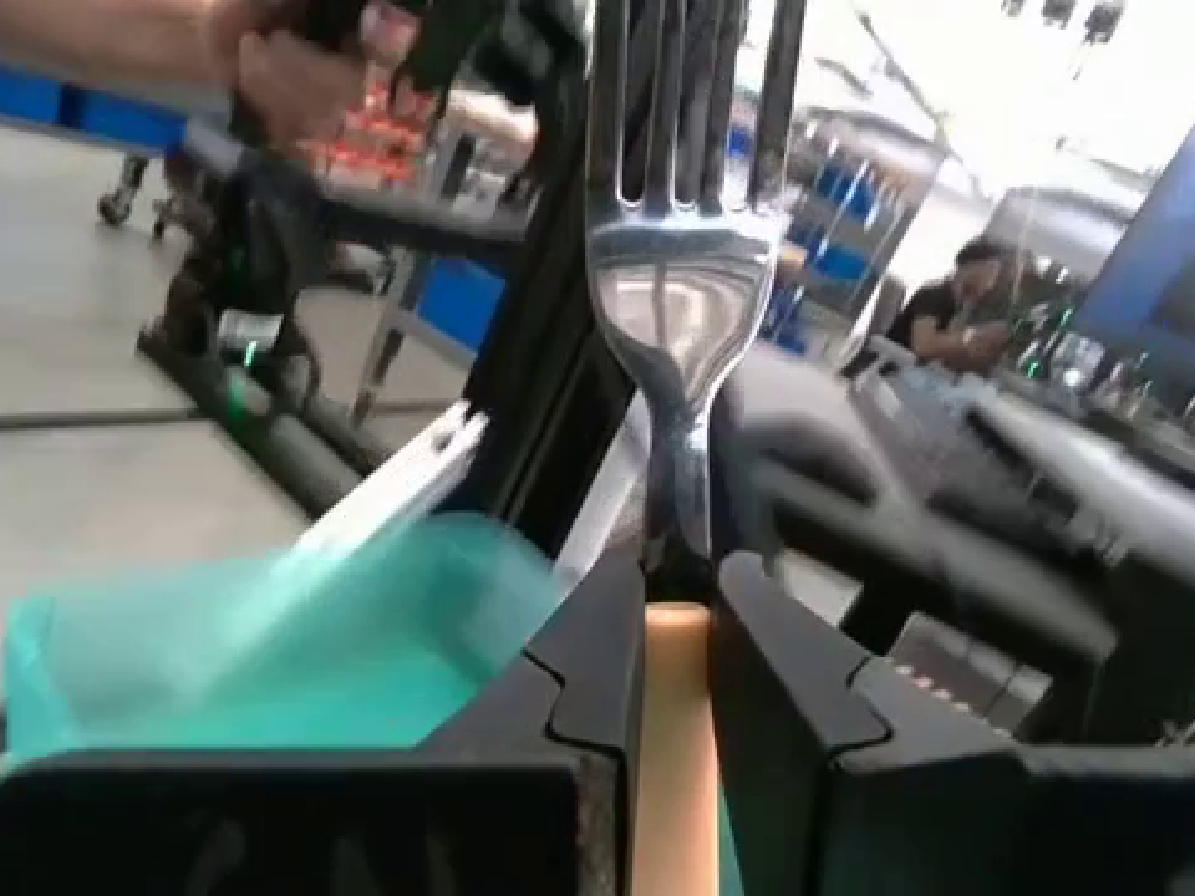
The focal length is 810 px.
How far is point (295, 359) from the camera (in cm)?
49.5
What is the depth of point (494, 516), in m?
0.338
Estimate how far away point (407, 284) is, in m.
2.068
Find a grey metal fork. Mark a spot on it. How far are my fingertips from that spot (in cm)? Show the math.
Where the fingertips would meet: at (668, 591), depth ≈ 10.9 cm
Grey metal fork: at (680, 252), depth ≈ 11.1 cm
Ahead = object depth - fingertip depth = 11.1 - 10.9 = 0.2 cm
Right of the fingertips ≈ 0.2 cm
Down from the fingertips ≈ -4.6 cm
Distance = sqrt(ahead^2 + right^2 + down^2) = sqrt(0.2^2 + 0.2^2 + (-4.6)^2) = 4.6 cm
